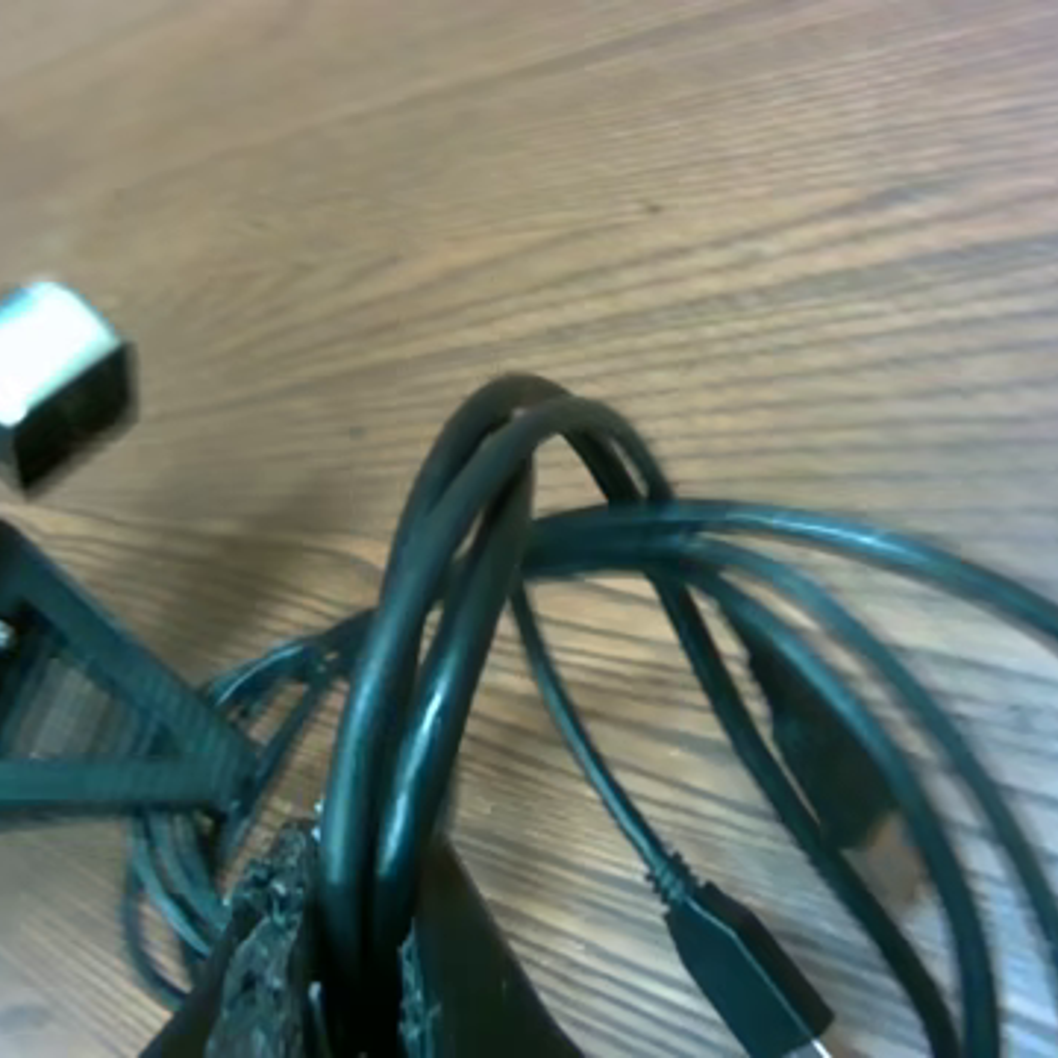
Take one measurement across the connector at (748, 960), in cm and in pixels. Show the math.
True span: about 1.5 cm
Edges: (703, 994), (777, 940)
Span in the image = sqrt((777 - 703)^2 + (994 - 940)^2) = 92 px
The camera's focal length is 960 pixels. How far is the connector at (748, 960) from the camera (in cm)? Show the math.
Depth = focal length * true span / span in the image = 960 * 1.5 / 92 = 15.7 cm
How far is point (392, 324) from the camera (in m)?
0.349
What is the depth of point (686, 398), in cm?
26.0
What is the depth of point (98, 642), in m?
0.211
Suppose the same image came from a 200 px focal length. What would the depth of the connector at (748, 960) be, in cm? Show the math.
Depth = focal length * true span / span in the image = 200 * 1.5 / 92 = 3.3 cm
